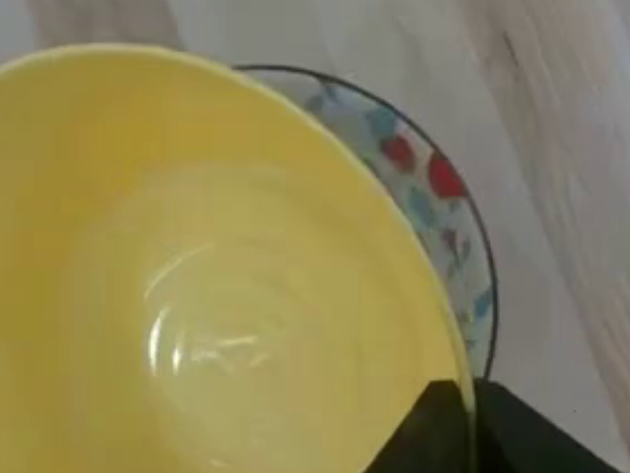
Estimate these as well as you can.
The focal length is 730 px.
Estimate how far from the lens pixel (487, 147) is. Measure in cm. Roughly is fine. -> 22 centimetres.
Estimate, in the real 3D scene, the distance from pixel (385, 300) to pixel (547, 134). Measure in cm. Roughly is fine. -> It's about 11 centimetres.
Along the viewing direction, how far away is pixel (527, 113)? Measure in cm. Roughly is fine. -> Roughly 22 centimetres from the viewpoint.
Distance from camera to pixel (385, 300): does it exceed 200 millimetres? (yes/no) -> no
